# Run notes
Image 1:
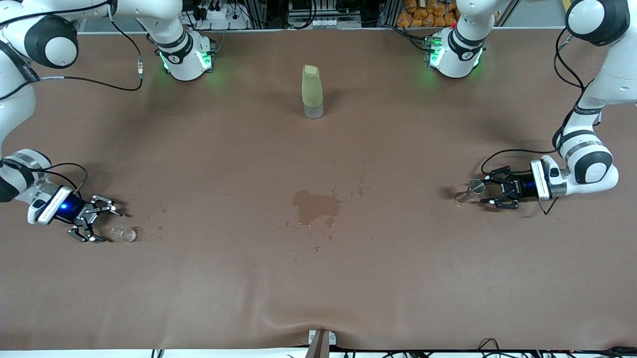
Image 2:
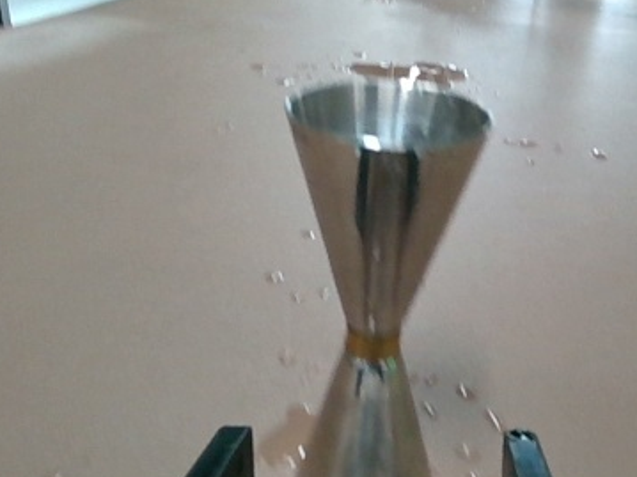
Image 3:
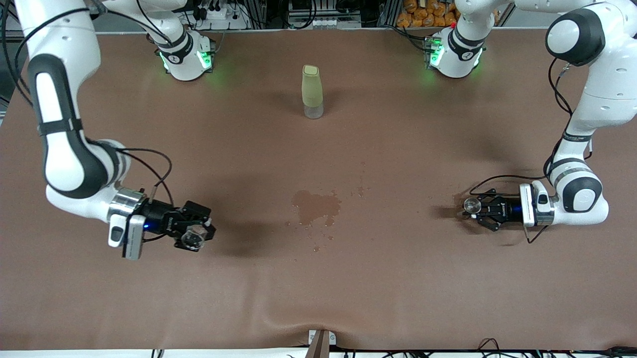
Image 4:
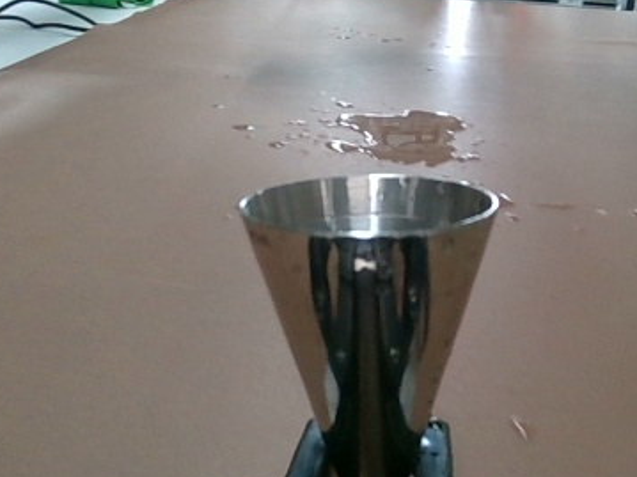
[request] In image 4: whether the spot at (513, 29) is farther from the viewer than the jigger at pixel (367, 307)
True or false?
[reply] True
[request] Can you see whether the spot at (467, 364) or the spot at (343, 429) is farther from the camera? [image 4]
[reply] spot at (467, 364)
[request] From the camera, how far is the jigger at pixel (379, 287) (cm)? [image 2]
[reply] 16.1
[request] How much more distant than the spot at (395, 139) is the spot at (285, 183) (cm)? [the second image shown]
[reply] 24.8
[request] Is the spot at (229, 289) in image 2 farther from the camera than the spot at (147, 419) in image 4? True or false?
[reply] True
